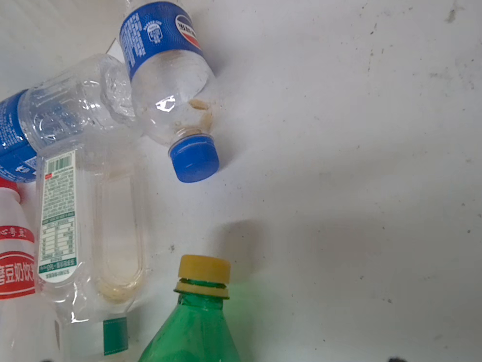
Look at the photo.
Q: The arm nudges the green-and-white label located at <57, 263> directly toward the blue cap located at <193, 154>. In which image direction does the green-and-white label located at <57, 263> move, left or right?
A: right
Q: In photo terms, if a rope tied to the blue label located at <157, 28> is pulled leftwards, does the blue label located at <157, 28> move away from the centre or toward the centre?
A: away from the centre
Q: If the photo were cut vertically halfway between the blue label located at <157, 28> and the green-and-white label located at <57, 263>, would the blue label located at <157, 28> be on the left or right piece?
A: right
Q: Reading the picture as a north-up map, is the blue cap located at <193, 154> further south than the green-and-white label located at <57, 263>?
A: no
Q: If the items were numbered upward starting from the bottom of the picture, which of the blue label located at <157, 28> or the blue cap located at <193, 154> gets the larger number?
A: the blue label
